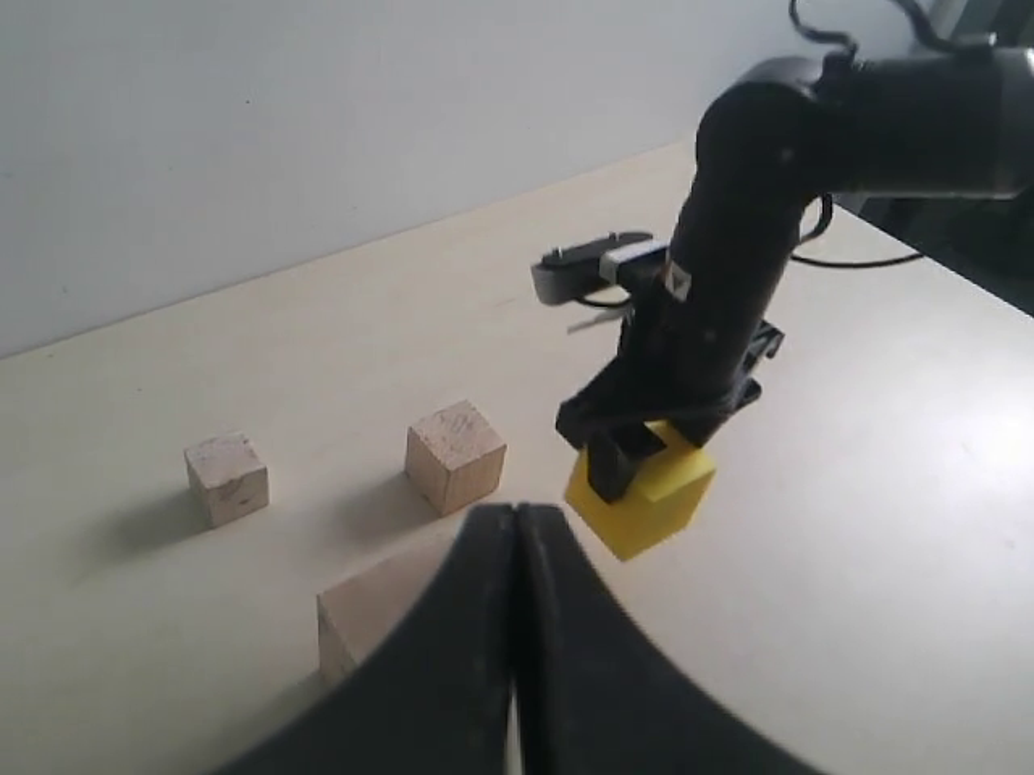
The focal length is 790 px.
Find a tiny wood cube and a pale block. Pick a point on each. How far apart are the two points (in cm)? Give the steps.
Tiny wood cube: at (454, 451), depth: about 53.3 cm
Pale block: at (361, 609), depth: about 40.7 cm
Difference across the image: about 7.5 cm
Depth difference = 53.3 - 40.7 = 12.6 cm
Distance = sqrt(difference across the image^2 + depth difference^2) = sqrt(7.5^2 + 12.6^2) = 14.7 cm
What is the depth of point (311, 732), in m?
0.06
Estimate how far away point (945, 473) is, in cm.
65.5
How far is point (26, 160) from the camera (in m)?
0.54
